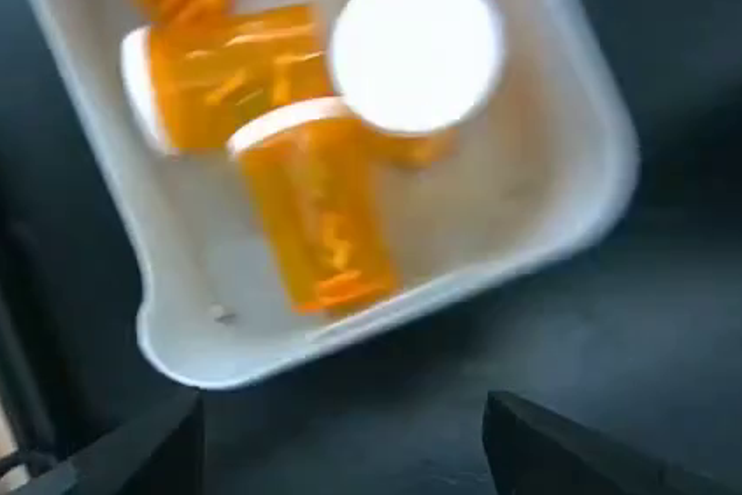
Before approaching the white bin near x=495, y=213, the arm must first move 67 mm right and 17 mm up.
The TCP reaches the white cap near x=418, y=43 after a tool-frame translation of 25 mm right, 73 mm up and 83 mm forward.
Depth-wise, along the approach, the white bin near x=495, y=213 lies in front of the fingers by 125 mm.
